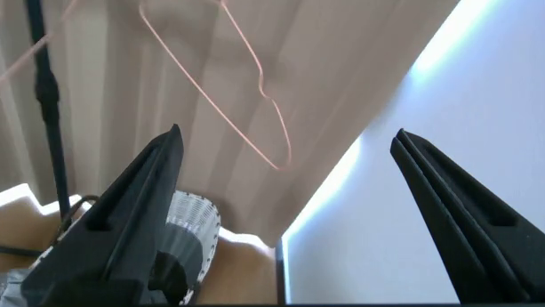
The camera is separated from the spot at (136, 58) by 25.6 inches.
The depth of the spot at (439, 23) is 26.0 inches.
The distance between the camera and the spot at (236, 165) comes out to 36.6 inches.
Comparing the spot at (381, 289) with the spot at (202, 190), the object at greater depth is the spot at (202, 190).
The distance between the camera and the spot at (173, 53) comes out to 25.8 inches.
